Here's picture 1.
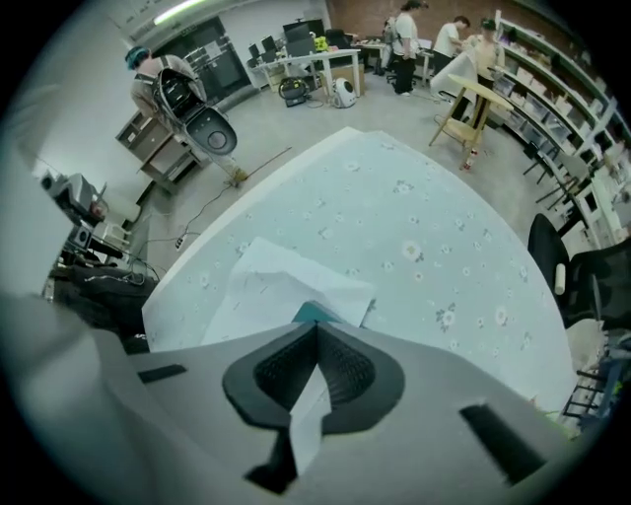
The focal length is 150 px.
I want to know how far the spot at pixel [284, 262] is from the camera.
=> 0.178 m.
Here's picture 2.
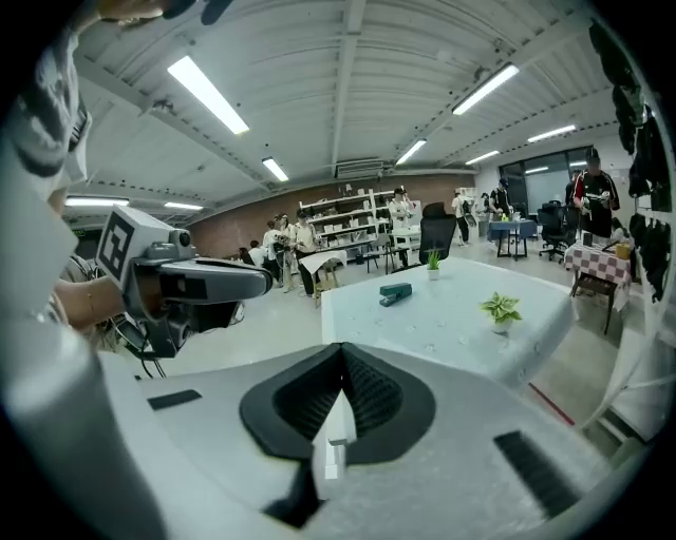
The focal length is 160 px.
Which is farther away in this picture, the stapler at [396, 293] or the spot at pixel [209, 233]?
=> The spot at pixel [209, 233].
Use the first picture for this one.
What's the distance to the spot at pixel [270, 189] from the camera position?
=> 0.224 m.
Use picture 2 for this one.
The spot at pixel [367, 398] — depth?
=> 0.068 m.
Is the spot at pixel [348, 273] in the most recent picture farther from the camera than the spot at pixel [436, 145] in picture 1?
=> Yes.
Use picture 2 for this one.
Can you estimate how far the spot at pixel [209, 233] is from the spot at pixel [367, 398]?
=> 6.363 m.
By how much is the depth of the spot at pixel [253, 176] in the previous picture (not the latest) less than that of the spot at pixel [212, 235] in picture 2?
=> 2.988 m.
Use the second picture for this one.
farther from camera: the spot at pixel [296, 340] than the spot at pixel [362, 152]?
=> No.
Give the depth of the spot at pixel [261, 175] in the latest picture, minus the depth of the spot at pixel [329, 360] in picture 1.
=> 3.652 m.
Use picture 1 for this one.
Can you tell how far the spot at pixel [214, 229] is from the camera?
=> 0.224 m.
